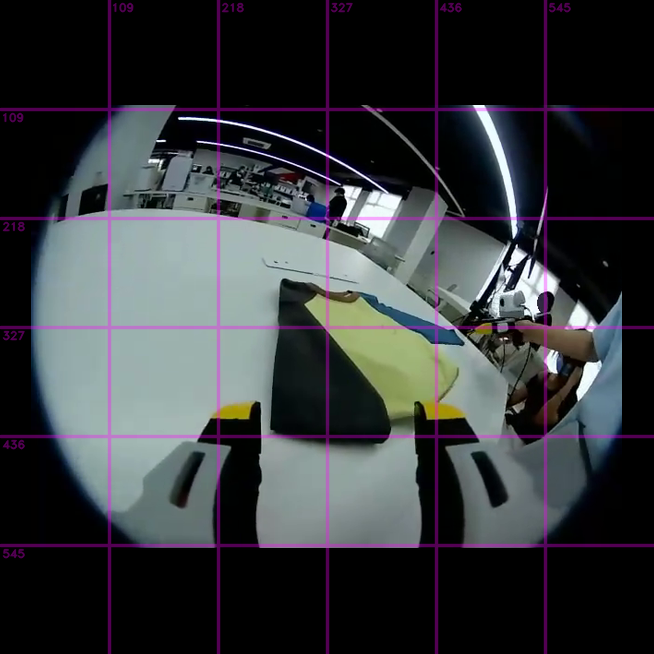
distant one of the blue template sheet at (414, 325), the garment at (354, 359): The blue template sheet
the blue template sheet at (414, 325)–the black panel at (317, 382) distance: 0.38 m
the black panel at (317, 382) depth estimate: 0.18 m
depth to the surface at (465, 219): 3.82 m
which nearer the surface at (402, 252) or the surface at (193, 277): The surface at (193, 277)
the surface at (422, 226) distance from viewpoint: 3.64 m
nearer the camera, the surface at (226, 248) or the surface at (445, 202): The surface at (226, 248)
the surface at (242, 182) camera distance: 3.89 m
